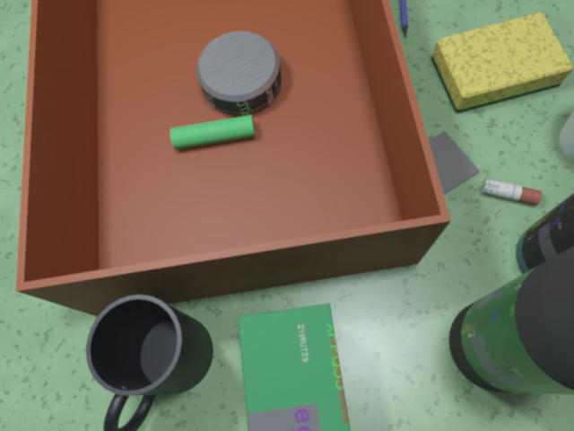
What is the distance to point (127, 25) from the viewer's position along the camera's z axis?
0.547 m

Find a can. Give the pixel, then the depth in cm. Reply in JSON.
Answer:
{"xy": [239, 73], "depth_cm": 47.1}

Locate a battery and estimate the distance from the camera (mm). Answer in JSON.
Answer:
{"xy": [511, 191], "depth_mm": 434}

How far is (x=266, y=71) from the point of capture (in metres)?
0.470

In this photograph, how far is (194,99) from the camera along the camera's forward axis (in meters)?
0.506

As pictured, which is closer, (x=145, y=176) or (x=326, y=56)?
(x=145, y=176)

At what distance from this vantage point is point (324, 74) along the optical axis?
505mm

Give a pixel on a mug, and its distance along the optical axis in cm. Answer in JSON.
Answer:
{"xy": [144, 355], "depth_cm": 41.8}

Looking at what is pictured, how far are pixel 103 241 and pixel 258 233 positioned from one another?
0.151m

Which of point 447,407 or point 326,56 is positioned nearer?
point 447,407

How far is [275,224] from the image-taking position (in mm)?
452

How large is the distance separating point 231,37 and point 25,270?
0.298 meters

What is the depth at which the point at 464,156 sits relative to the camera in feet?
1.508

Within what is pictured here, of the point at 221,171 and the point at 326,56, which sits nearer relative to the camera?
the point at 221,171

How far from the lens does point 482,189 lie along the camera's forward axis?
443 millimetres

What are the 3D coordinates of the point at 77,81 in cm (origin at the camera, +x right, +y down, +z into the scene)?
(-20.7, -13.3, 47.0)

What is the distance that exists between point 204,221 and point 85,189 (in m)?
0.115

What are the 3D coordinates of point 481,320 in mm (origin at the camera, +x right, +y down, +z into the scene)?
(133, 72, 326)

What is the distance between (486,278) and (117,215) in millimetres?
352

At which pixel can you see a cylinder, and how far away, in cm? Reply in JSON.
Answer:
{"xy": [213, 132], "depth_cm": 46.7}

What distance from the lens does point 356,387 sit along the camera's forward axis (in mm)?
400
